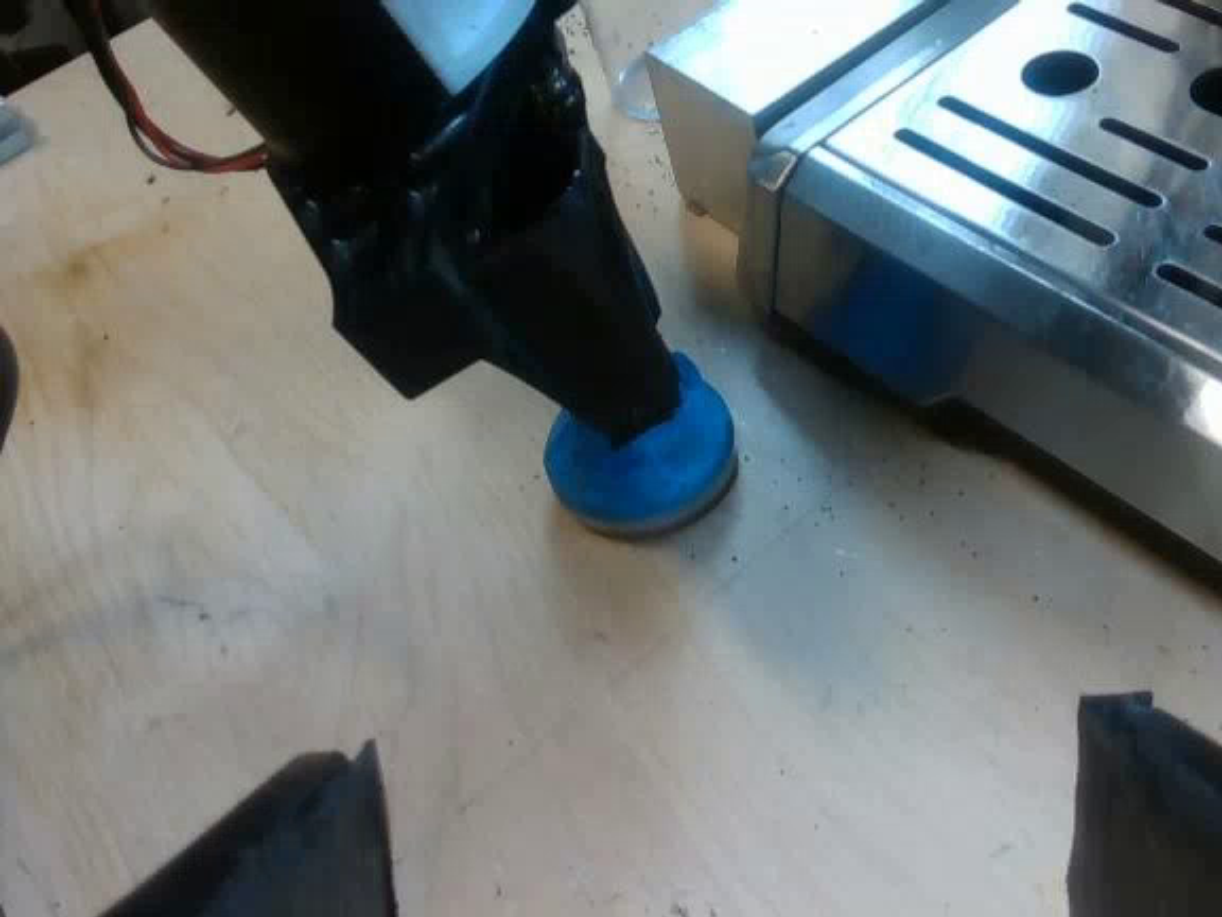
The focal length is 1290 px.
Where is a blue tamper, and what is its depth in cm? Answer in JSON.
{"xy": [648, 472], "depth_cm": 32.5}
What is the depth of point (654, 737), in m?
0.299
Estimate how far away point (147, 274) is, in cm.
44.5
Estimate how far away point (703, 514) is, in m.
0.337
